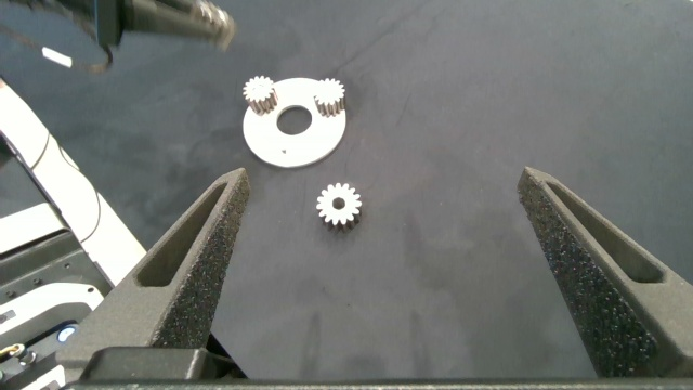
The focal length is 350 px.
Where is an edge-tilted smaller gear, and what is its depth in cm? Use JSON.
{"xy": [330, 91], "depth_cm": 44.9}
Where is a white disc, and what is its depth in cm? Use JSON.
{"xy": [287, 151], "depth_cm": 45.4}
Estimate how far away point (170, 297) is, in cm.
7.4
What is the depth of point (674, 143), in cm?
43.6
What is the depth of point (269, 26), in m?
0.55
